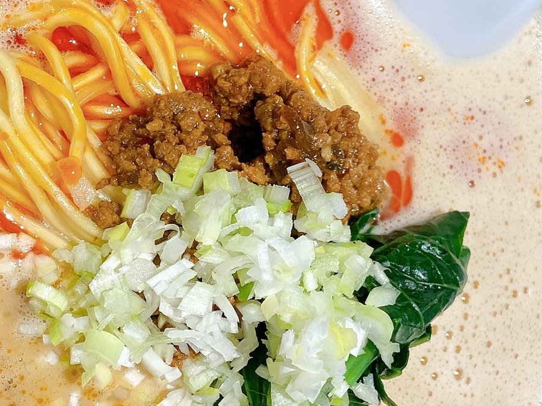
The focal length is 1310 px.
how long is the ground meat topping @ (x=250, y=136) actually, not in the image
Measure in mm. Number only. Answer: 49
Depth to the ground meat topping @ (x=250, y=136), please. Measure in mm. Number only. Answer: 253
